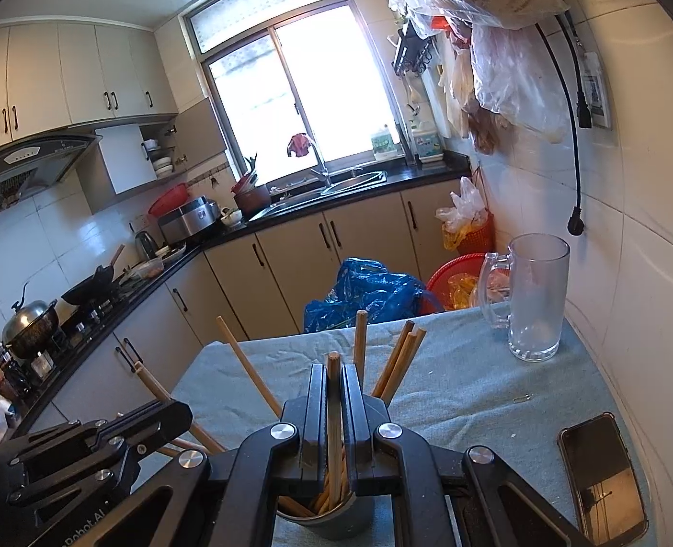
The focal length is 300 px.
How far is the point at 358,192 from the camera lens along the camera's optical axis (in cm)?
129.0

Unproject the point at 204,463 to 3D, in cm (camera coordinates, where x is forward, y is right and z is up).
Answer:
(5.9, -3.4, -4.9)

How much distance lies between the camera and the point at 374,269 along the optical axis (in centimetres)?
86.7

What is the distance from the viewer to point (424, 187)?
123.3 centimetres

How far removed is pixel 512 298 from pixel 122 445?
0.400 meters

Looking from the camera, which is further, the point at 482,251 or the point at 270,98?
the point at 270,98

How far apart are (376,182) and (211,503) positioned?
1.375 meters

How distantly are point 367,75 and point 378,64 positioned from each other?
0.112 meters

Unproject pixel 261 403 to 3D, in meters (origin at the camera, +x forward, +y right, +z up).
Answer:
(0.408, -0.115, -0.197)

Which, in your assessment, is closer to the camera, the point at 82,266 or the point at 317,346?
the point at 317,346

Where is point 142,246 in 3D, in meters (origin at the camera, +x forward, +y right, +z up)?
(1.553, -1.215, 0.193)

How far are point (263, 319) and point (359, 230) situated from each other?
788mm

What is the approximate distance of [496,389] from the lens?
0.304m

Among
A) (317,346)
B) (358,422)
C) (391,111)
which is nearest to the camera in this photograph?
(358,422)

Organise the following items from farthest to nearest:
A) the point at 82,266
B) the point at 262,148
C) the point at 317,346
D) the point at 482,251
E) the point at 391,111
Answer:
the point at 262,148 > the point at 391,111 > the point at 82,266 > the point at 482,251 > the point at 317,346

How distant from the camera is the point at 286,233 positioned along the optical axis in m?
1.430

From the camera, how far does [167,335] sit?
116.3 centimetres

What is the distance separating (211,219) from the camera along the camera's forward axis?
1.605 m

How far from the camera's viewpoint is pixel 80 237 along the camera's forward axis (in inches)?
46.80

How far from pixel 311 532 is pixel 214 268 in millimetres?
1550

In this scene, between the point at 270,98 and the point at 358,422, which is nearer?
the point at 358,422

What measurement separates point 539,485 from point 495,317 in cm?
23.5

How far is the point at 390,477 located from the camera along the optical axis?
0.063m
